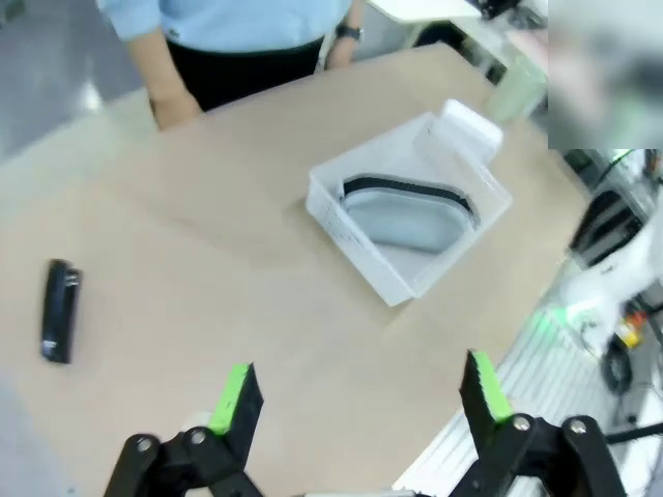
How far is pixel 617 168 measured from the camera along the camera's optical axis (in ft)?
4.14

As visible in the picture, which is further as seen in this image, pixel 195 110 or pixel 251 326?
pixel 195 110

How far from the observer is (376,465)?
413 millimetres

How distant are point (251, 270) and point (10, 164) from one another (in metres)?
1.62

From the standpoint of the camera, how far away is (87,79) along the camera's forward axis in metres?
1.53

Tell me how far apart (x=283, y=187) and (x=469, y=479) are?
20.08 inches

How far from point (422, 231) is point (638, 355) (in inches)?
34.43

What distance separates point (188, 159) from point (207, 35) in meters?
0.20

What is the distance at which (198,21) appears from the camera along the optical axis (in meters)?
0.46

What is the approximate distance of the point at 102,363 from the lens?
0.36 meters

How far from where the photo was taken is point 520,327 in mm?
580

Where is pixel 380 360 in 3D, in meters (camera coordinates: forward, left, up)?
(0.478, -0.064, -0.140)

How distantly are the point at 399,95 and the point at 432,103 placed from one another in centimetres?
8.5

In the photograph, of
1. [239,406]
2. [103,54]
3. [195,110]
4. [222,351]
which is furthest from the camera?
[103,54]

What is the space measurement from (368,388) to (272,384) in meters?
0.12

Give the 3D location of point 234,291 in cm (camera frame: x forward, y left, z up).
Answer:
(45.8, 12.1, -4.6)

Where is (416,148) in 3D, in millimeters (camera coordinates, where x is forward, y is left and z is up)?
(661, -156, 194)

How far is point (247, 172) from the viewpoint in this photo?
538mm

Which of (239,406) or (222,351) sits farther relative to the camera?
(222,351)

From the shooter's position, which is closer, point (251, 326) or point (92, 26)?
point (251, 326)

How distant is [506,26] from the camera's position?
5.985 ft

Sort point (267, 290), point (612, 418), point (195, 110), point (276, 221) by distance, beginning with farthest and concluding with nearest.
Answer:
point (612, 418)
point (195, 110)
point (276, 221)
point (267, 290)

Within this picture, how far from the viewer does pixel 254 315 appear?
453 millimetres
